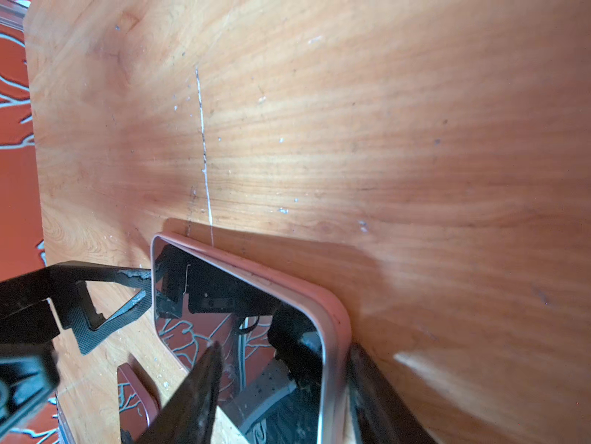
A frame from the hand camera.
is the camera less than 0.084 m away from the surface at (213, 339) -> No.
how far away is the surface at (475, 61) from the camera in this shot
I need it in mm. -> Approximately 69 mm.
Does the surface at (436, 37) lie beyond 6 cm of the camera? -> Yes.
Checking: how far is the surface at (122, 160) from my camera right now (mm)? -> Approximately 213 mm.
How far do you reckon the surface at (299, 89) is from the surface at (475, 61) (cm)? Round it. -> Approximately 6 cm.
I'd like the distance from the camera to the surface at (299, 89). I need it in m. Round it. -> Approximately 0.10 m.
